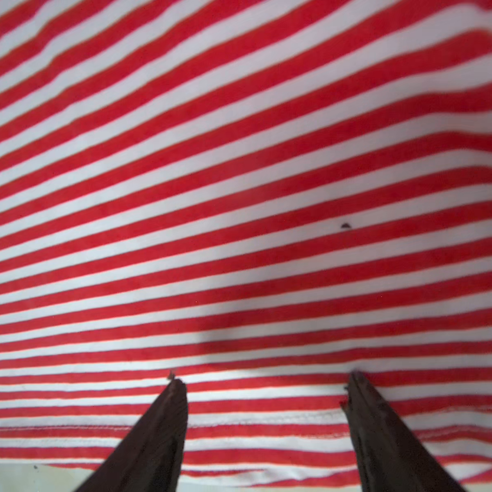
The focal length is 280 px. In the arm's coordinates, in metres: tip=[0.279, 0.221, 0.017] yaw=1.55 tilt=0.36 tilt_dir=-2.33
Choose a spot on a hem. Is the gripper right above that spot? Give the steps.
Hem: pixel (54, 426)
Where the gripper would land: (280, 370)
Error right in the image ≈ -0.126 m
Error up in the image ≈ -0.057 m
Image right, in the arm's axes = (cos(yaw), sin(yaw)) = (cos(1.55), sin(1.55)) = (0.021, 1.000)
Image up, in the arm's axes = (-sin(yaw), cos(yaw)) = (-1.000, 0.021)
Move = error right * image right + error up * image up = -0.126 * (0.021, 1.000) + (-0.057) * (-1.000, 0.021) = (0.054, -0.127) m
New position = tip + move = (0.279, 0.221) + (0.054, -0.127) = (0.333, 0.094) m
Length of the move = sqrt(0.054^2 + (-0.127)^2) = 0.138 m
Lined up (within 0.02 m)? 0.138 >= 0.02, so no
